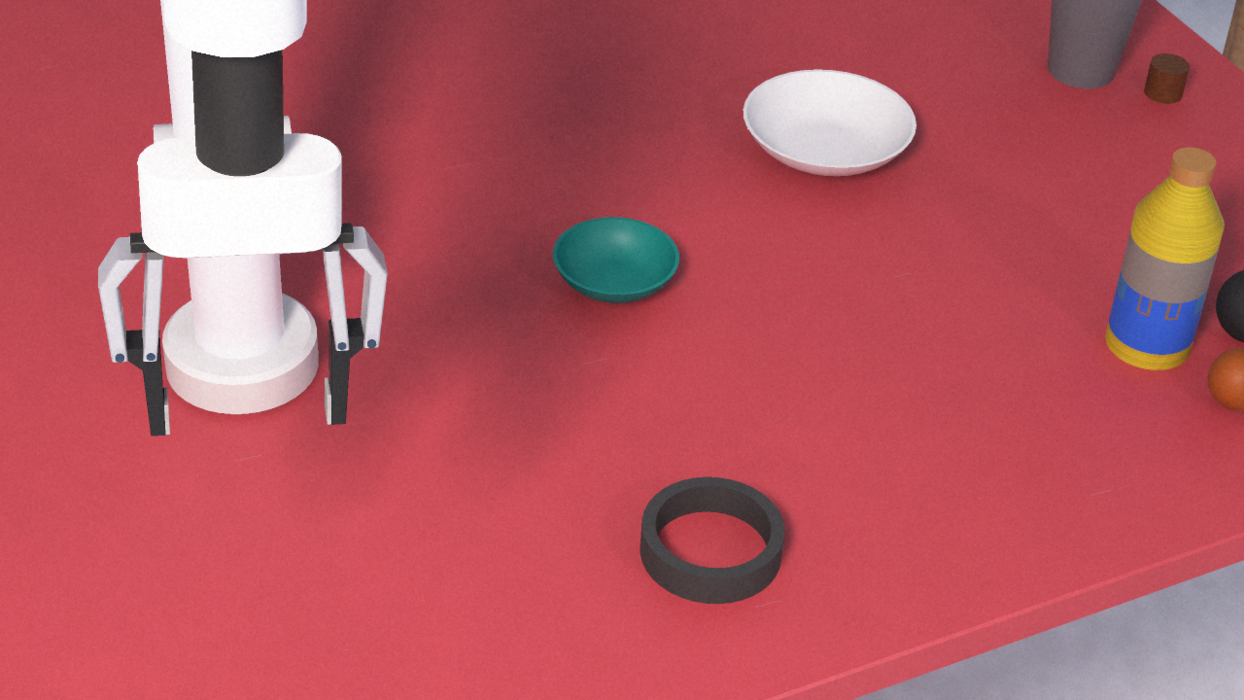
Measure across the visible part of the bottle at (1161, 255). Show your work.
True span ≈ 6.2 cm
Opposite edges: (1126, 247), (1212, 268)
Span in the image = sqrt((1212 - 1126)^2 + (268 - 247)^2) = 89 px
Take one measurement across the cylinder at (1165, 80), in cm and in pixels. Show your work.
True span ≈ 4.2 cm
Opposite edges: (1161, 102), (1172, 54)
Span in the image = sqrt((1172 - 1161)^2 + (102 - 54)^2) = 49 px
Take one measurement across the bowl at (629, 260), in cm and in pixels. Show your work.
True span ≈ 9.4 cm
Opposite edges: (554, 260), (678, 260)
Span in the image = 678 - 554 = 124 px
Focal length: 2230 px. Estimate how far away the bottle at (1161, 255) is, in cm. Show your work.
Distance = focal length * true span / span in the image = 2230 * 6.2 / 89 = 155.3 cm
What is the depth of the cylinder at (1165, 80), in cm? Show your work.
Distance = focal length * true span / span in the image = 2230 * 4.2 / 49 = 191.1 cm
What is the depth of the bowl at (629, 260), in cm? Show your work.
Distance = focal length * true span / span in the image = 2230 * 9.4 / 124 = 169.0 cm
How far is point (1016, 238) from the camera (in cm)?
175.7
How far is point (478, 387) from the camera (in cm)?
159.4
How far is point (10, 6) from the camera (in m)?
1.952
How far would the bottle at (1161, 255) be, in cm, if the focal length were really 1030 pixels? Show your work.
Distance = focal length * true span / span in the image = 1030 * 6.2 / 89 = 71.8 cm
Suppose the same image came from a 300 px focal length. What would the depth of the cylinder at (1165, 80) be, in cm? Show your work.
Distance = focal length * true span / span in the image = 300 * 4.2 / 49 = 25.7 cm
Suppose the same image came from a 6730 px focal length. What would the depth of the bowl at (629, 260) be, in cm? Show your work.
Distance = focal length * true span / span in the image = 6730 * 9.4 / 124 = 510.2 cm
